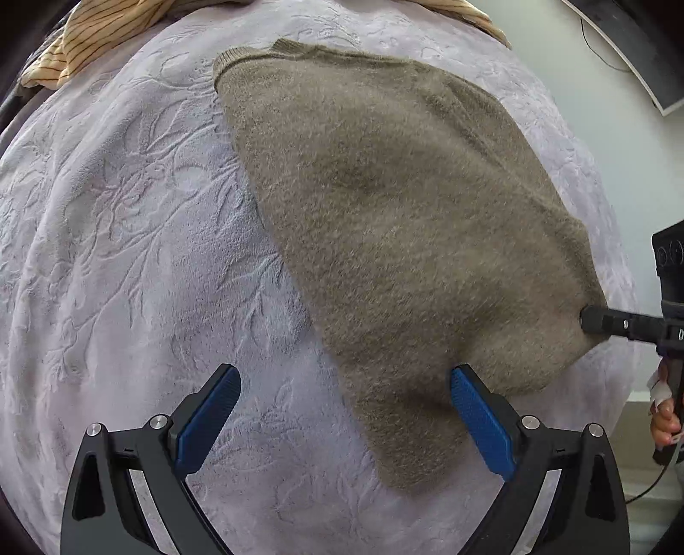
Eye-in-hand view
[request] At what distance from the camera does the brown sweater at column 406, row 222 appear (inches)? Use a full sentence.
[reply] The brown sweater at column 406, row 222 sits 4.8 inches from the camera.
[request] Report the depth value at the lilac bed cover at column 128, row 256. [inches] Use a full sentence.
[reply] The depth of the lilac bed cover at column 128, row 256 is 4.6 inches.
[request] From the camera, how far is the point at column 454, row 285 (inches)? Use a full sentence.
[reply] The distance from the camera to the point at column 454, row 285 comes out to 4.6 inches.
